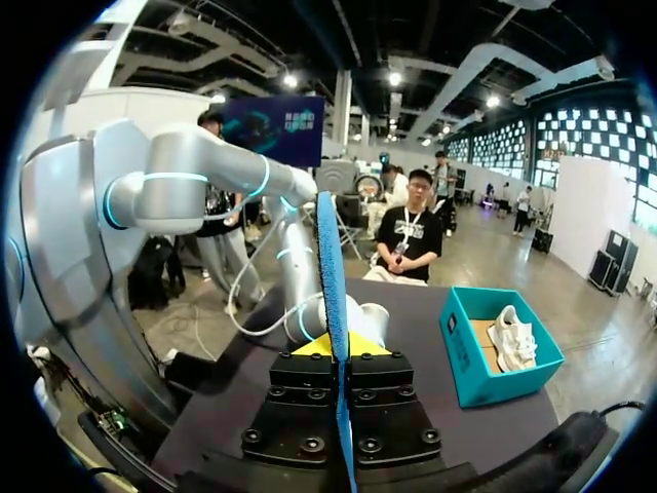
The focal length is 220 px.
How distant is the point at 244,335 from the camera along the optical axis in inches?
22.64

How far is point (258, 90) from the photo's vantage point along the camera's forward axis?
4.99 m

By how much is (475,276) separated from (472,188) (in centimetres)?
487.4

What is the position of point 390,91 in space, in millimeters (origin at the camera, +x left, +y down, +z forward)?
(-1544, -5202, 5469)

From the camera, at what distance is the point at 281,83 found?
200.65 inches

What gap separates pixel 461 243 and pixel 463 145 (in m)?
4.70

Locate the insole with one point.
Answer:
(331, 288)

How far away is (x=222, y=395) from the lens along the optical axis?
14.60 inches

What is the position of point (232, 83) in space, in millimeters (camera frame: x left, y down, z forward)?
(3315, -5070, 4358)

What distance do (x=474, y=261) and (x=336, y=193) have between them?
2.50m

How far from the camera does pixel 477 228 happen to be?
4.84 meters

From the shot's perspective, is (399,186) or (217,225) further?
(399,186)

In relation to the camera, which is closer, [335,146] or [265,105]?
[265,105]

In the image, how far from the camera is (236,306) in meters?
1.81

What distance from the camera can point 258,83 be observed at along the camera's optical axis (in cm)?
490.8

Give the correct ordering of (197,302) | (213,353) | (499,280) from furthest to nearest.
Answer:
(499,280), (197,302), (213,353)

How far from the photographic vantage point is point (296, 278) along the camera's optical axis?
20.73 inches

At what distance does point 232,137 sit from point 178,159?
5.370 feet
